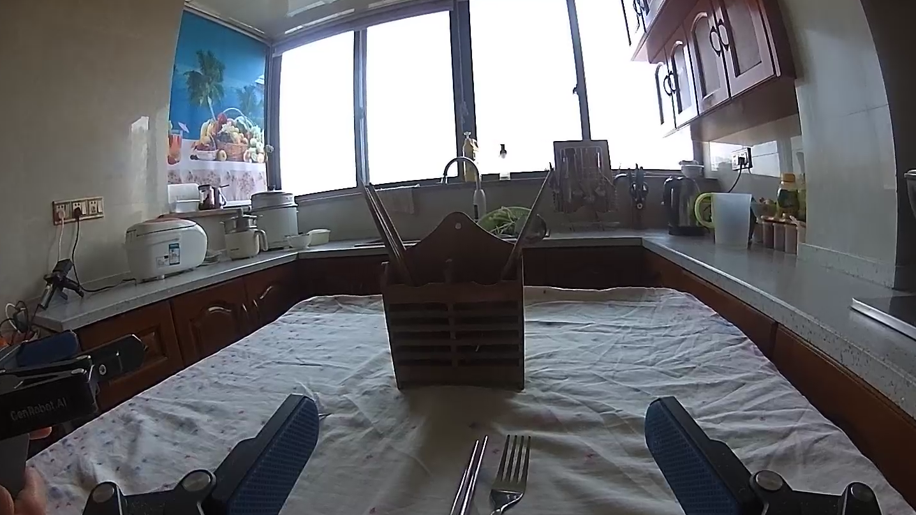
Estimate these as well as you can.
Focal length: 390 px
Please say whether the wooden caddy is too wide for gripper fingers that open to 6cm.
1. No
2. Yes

2

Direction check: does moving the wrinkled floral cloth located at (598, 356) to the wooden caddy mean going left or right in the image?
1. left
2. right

1

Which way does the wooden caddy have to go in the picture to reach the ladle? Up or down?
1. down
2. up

2

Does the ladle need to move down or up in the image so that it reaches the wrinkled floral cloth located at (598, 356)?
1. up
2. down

2

